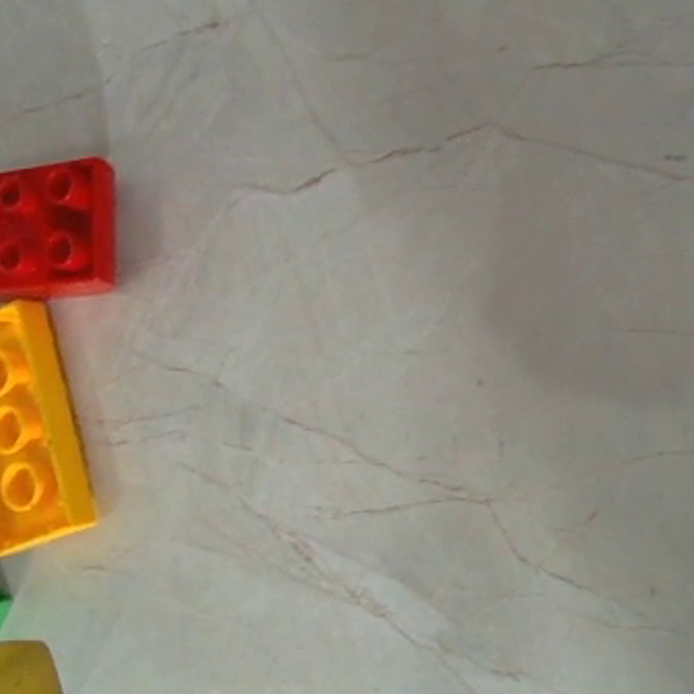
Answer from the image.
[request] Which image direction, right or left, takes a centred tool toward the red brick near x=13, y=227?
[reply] left
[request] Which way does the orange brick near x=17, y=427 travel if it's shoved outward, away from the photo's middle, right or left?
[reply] left
